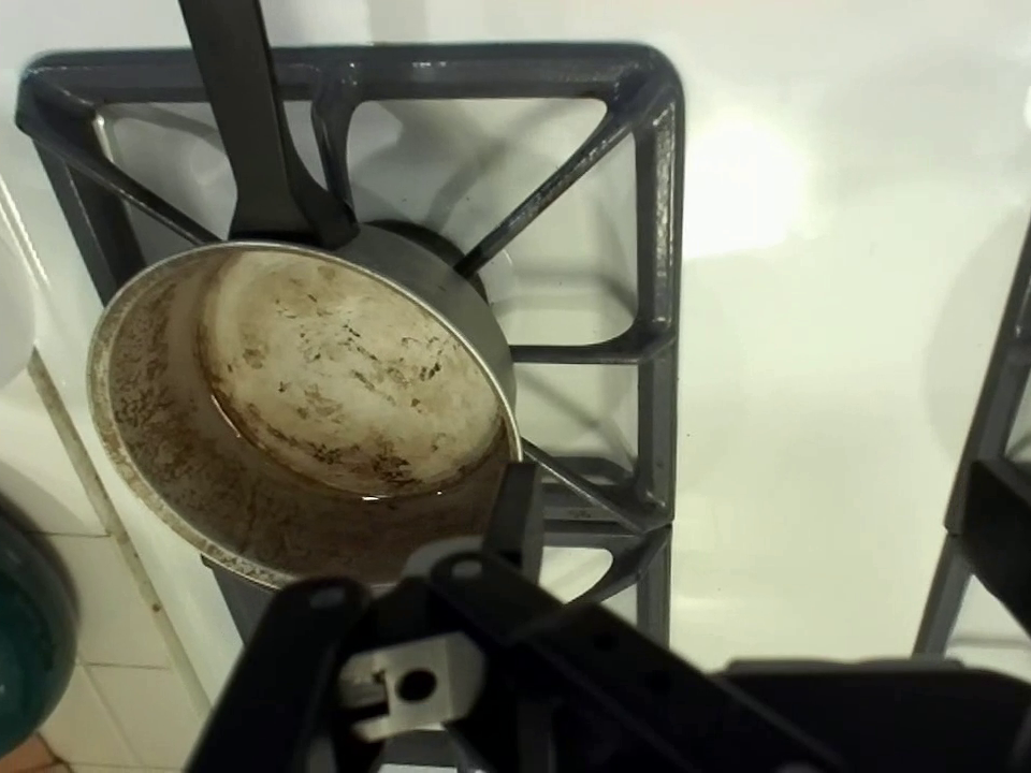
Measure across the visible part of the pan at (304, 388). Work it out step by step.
Physical span ≈ 13.3 cm
Opposite edges: (104, 440), (379, 229)
Apparent span = sqrt((379 - 104)^2 + (440 - 229)^2) = 347 px
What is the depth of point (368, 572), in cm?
35.1
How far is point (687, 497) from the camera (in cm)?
42.6
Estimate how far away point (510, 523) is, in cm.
13.0
